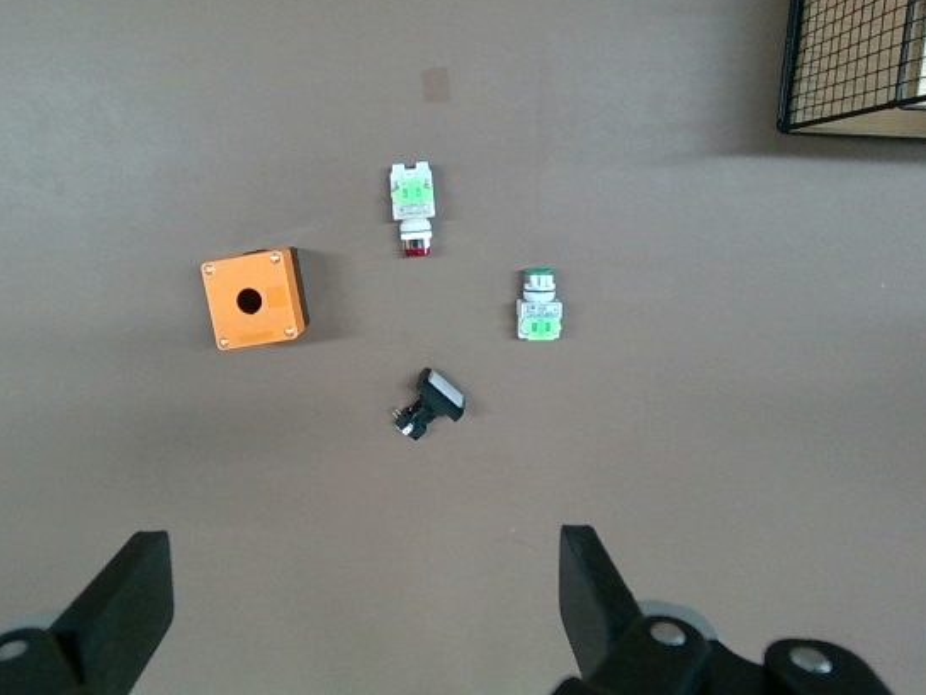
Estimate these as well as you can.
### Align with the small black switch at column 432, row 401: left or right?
Right

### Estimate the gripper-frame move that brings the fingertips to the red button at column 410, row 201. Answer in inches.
0.3 inches right, 4.2 inches up and 16.9 inches forward

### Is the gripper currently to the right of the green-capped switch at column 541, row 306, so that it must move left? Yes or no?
No

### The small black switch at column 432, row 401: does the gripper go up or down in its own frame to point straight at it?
Down

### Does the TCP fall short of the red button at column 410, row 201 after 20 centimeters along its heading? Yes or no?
Yes

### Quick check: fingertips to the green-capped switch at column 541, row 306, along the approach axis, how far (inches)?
17.0 inches

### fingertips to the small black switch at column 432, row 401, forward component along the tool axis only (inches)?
17.0 inches

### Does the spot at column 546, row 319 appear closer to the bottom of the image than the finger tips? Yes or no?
No

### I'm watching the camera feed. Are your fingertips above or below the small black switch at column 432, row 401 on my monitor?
Below

